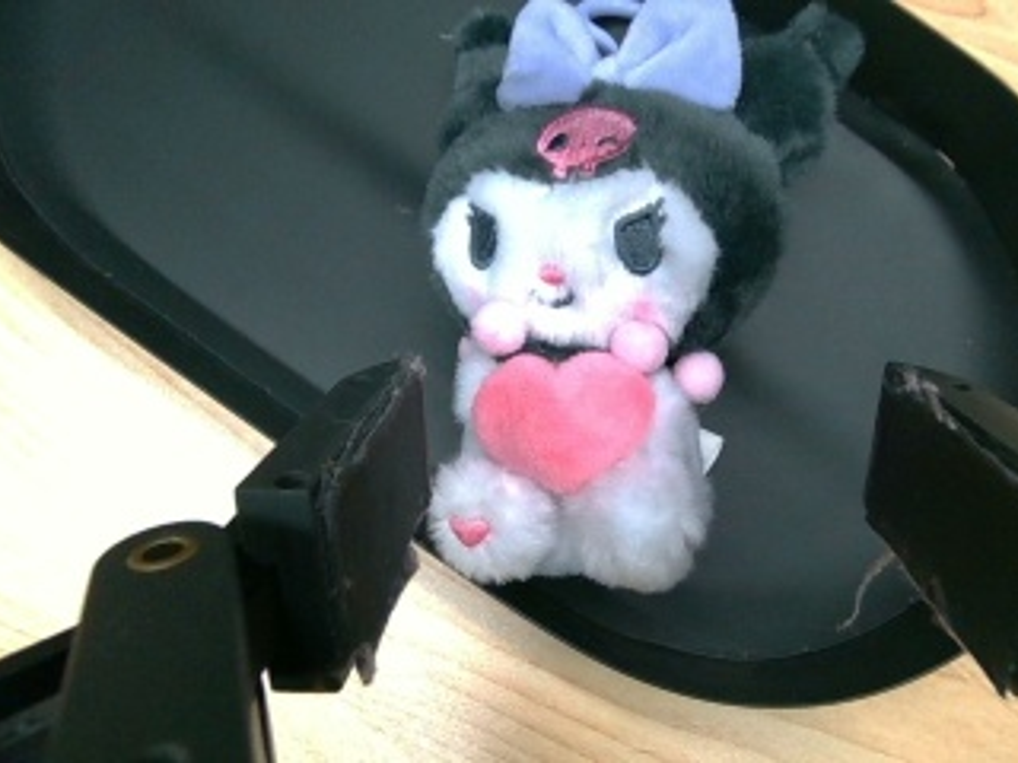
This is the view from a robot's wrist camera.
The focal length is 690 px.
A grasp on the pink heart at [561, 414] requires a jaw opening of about 3.0 centimetres.
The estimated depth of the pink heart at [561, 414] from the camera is 11.8 centimetres.
